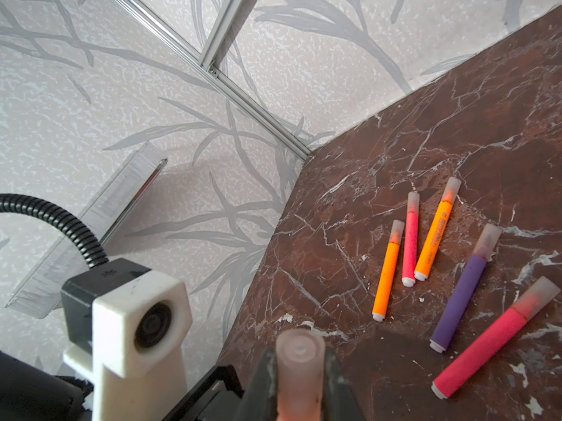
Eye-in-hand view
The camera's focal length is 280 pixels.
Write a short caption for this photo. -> Robot gripper above scattered markers
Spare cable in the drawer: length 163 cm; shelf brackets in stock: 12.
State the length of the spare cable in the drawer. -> 163 cm
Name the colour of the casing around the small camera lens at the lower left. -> White
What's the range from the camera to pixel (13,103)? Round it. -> 61cm
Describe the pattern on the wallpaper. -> It has long grey leaf shapes on a pale, speckled background.
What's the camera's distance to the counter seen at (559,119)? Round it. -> 29cm
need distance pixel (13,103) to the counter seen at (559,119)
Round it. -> 92cm
